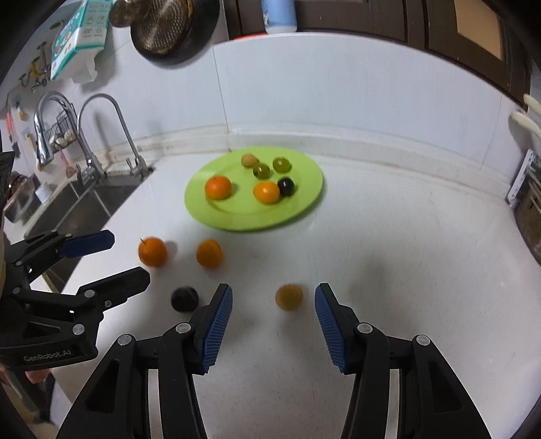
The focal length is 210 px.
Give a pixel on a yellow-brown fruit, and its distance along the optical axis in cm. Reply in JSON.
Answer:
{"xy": [288, 296], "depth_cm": 18.3}

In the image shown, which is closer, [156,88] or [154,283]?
[154,283]

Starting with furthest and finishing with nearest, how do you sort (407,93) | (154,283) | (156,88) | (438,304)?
1. (156,88)
2. (407,93)
3. (154,283)
4. (438,304)

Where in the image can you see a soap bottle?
(278, 17)

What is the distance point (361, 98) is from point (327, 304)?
35.7 centimetres

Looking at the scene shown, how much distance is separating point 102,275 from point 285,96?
1.430ft

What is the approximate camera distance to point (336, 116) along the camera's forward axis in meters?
0.330

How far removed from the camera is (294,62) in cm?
27.0

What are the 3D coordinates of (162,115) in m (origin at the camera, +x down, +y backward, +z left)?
(-0.290, -0.403, 0.275)

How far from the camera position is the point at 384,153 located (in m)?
0.340

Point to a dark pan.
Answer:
(176, 30)

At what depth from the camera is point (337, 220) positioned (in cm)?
26.8

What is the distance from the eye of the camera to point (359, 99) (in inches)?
11.41

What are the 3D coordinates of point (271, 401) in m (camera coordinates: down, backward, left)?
(0.146, -0.136, 0.001)

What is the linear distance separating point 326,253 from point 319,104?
272 millimetres

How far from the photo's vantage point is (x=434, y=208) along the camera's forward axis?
0.268m

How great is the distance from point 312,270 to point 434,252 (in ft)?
0.569

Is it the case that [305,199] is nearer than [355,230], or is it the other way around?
[355,230]

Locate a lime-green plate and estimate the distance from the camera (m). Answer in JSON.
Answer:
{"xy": [304, 206], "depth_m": 0.263}

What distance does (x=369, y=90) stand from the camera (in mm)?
271

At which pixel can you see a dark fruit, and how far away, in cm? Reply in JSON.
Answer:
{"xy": [184, 298], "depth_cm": 18.5}

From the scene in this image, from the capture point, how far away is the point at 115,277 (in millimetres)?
103
